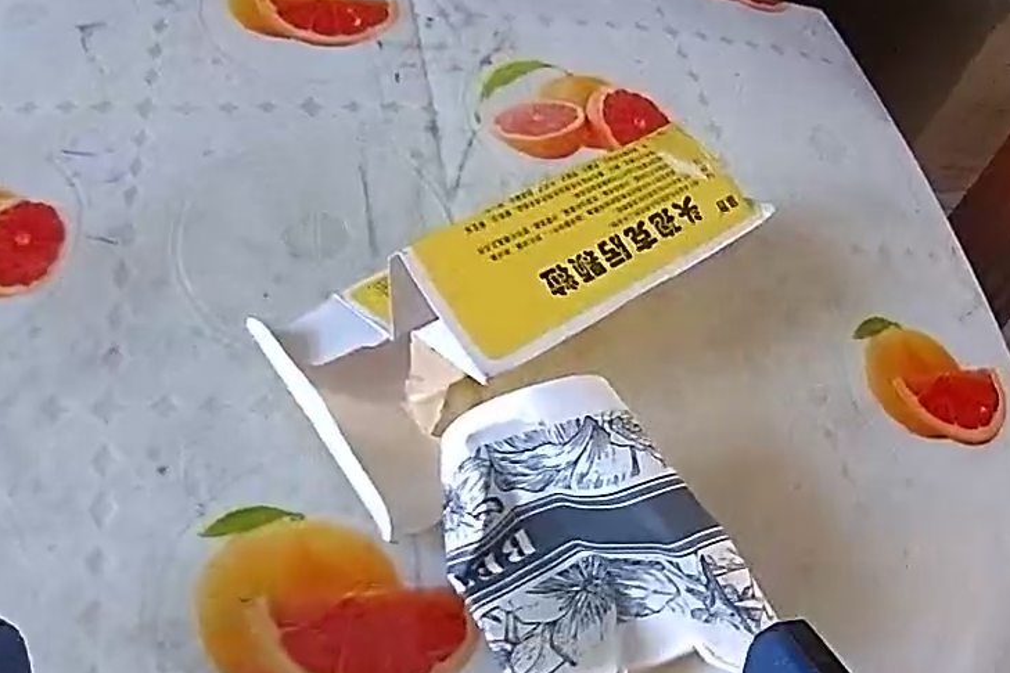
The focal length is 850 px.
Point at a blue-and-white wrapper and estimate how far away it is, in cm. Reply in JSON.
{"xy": [607, 591], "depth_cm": 20.2}
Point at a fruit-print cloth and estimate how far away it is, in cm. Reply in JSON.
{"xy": [38, 453], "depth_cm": 22.5}
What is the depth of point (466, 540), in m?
0.199
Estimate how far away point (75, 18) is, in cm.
32.1
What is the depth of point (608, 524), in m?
0.190
